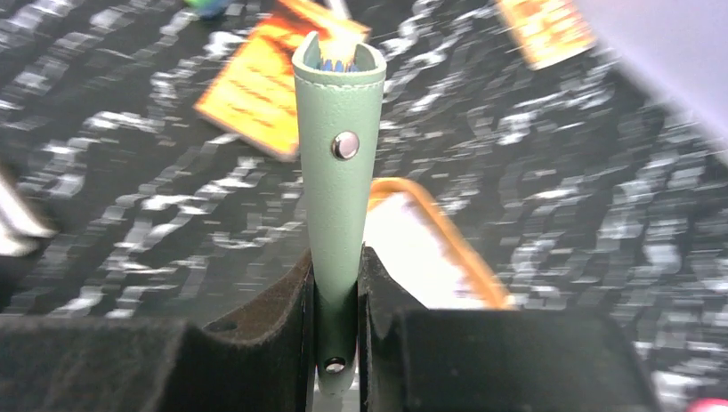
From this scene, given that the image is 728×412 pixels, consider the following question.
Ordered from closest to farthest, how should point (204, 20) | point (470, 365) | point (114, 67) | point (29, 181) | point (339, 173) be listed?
point (470, 365)
point (339, 173)
point (29, 181)
point (114, 67)
point (204, 20)

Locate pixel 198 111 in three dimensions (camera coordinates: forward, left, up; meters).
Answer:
(0.409, 0.177, 0.101)

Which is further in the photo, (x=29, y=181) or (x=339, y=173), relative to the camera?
(x=29, y=181)

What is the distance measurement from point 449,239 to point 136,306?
301 mm

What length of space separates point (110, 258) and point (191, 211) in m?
0.09

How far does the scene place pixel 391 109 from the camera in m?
0.44

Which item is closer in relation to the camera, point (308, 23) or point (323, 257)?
point (323, 257)

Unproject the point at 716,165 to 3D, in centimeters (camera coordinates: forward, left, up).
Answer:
(48.1, -43.9, 5.1)

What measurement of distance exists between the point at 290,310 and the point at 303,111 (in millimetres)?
43

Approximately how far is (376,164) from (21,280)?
0.35 m

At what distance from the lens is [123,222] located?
0.37 meters

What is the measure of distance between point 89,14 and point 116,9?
0.03 meters

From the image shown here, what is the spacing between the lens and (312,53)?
88 millimetres

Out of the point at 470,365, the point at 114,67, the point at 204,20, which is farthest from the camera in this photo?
the point at 204,20

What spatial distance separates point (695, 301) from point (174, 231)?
564 mm

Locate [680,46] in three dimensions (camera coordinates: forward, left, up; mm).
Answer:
(452, -370, 186)

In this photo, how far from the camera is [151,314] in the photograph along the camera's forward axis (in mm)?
353

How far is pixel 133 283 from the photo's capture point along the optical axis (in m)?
0.36

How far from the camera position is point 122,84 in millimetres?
406

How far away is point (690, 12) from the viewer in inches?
16.74

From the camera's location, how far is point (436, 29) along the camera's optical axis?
47.7 centimetres

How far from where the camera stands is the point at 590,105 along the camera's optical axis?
1.572ft
